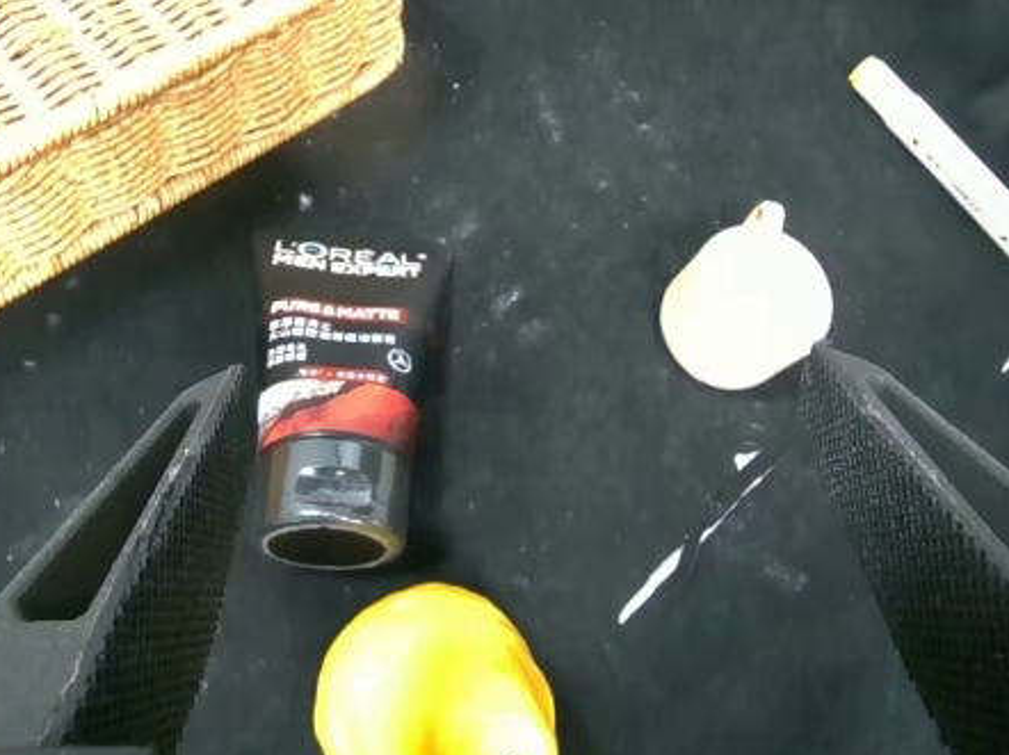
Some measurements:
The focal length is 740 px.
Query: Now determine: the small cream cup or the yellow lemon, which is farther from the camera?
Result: the small cream cup
